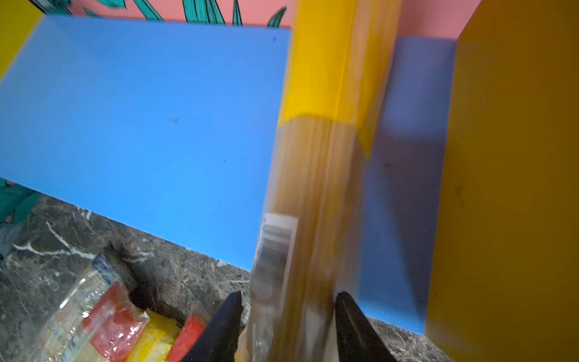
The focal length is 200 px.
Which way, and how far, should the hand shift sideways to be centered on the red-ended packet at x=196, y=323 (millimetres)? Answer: Just about 109 millimetres left.
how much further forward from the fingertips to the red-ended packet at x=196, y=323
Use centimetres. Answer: 8.5 centimetres or so.
